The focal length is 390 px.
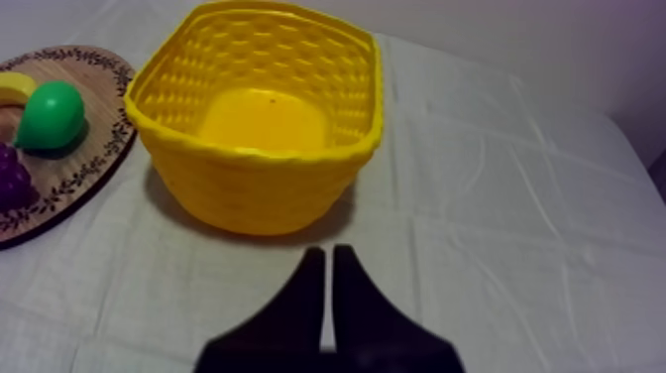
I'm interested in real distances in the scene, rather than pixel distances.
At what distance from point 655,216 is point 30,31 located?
3.429ft

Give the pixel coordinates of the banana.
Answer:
[12,87]

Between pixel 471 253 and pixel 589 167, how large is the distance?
12.77 inches

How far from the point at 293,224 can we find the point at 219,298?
7.8 centimetres

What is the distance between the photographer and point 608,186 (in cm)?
49.3

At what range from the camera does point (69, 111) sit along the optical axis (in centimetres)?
27.6

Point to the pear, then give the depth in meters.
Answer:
[52, 114], 0.263 meters

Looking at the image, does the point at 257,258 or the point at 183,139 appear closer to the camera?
the point at 183,139

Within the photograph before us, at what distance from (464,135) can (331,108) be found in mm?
178

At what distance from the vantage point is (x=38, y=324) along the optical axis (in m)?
0.20

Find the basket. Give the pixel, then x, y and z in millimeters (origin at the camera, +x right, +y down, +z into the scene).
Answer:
(258, 188), at (-53, 1, 235)

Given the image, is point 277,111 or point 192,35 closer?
point 192,35

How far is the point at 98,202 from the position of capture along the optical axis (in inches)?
10.96

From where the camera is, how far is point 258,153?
8.26 inches

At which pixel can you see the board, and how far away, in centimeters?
(68, 174), 27.8 centimeters

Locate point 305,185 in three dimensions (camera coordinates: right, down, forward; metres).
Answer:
(-0.024, -0.002, 0.238)

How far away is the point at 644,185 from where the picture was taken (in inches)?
21.39

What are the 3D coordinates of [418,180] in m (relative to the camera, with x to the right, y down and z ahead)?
(0.076, -0.008, 0.390)

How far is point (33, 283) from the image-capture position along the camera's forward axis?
21.6cm

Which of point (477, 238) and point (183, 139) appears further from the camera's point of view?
point (477, 238)

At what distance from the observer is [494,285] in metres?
0.33
